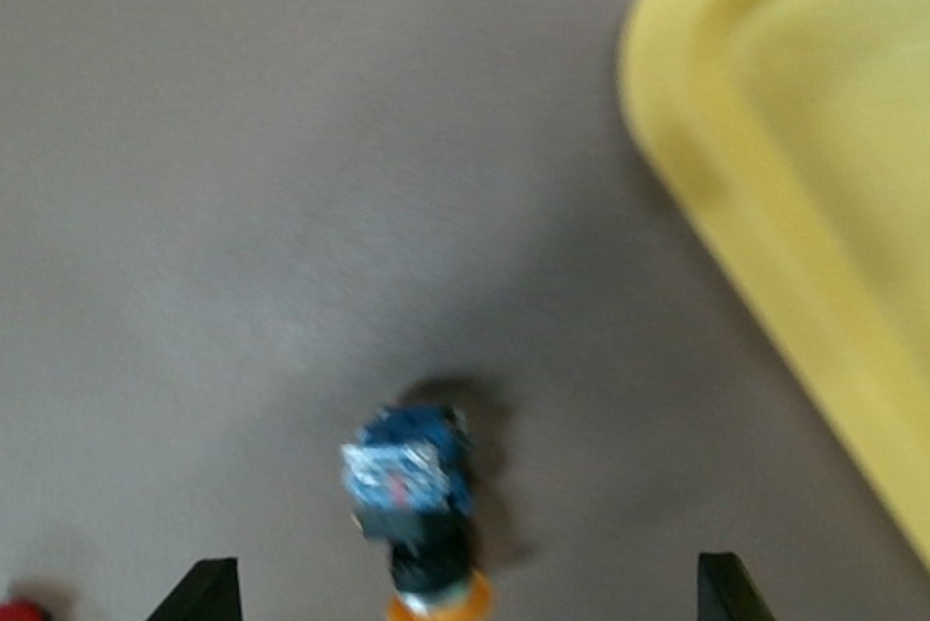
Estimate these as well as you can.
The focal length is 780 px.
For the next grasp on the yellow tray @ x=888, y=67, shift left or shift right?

Right, judging by the image.

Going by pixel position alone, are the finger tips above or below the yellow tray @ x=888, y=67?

The finger tips appear below the yellow tray @ x=888, y=67 in the photo.

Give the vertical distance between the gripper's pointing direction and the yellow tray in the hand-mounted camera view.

It's 11.0 cm up.

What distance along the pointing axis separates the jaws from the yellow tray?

Looks like 4.2 cm.

